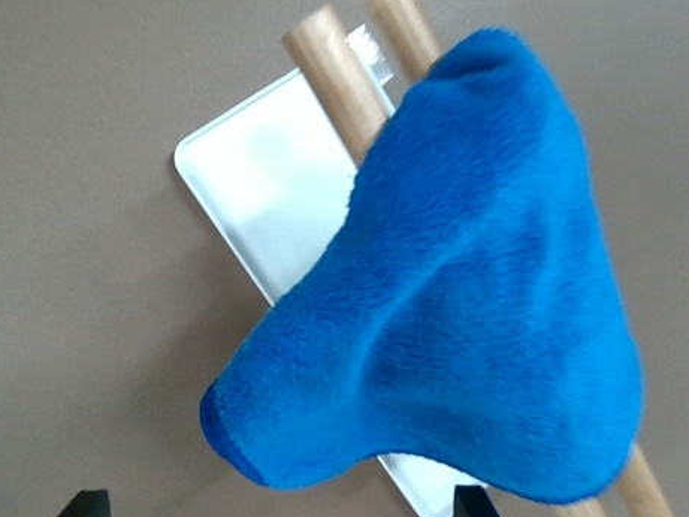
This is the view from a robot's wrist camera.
(1) From where this photo was taken, how far away is point (242, 368), in mm?
Solution: 160 millimeters
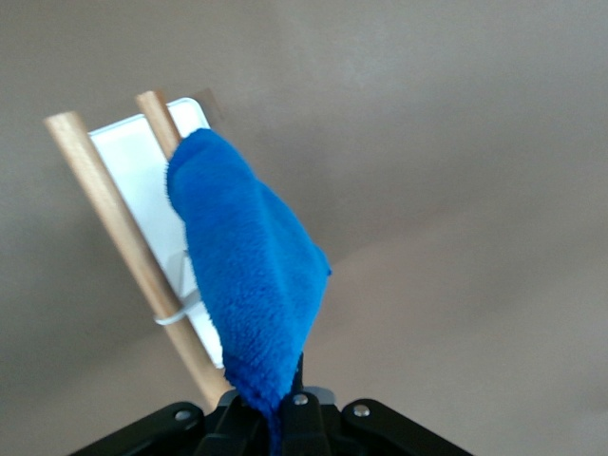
(2) From where this photo was taken, how far away is point (74, 269), in mm?
Solution: 312 millimeters
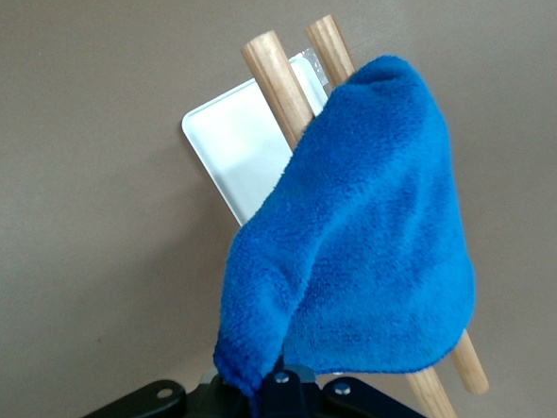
(3) From where this photo was taken, how far away is point (417, 195), in mm?
Solution: 147 millimeters
